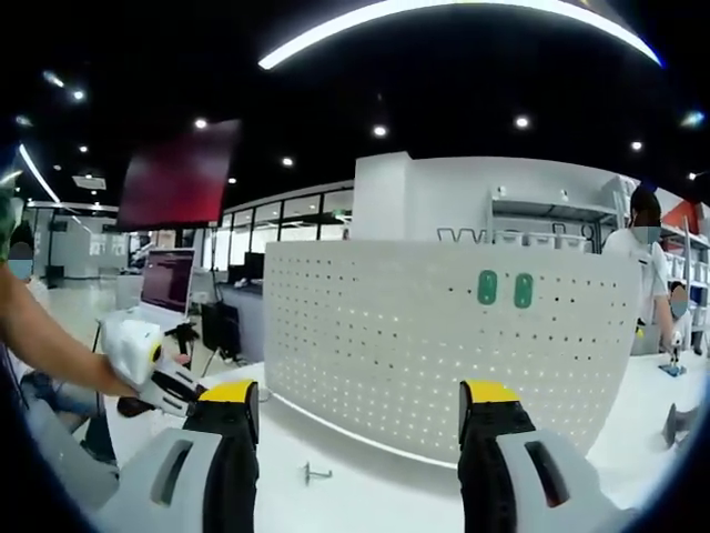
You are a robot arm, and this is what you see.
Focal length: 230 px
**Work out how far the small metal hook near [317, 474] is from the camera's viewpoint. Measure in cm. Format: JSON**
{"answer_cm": 26.8}

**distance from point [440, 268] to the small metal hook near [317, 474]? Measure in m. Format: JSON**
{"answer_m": 0.373}

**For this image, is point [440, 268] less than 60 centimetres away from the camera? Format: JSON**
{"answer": true}

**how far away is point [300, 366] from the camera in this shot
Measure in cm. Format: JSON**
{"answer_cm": 44.7}

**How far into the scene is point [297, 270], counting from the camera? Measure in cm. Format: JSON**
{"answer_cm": 44.5}

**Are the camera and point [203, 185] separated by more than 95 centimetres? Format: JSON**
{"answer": false}

